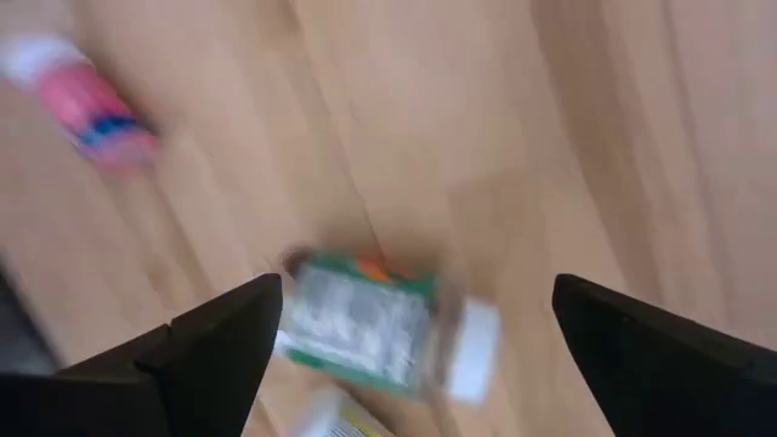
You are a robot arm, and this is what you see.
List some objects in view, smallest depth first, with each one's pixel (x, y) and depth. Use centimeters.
green labeled bottle: [359, 321], 17.9 cm
pink bottle: [88, 108], 22.0 cm

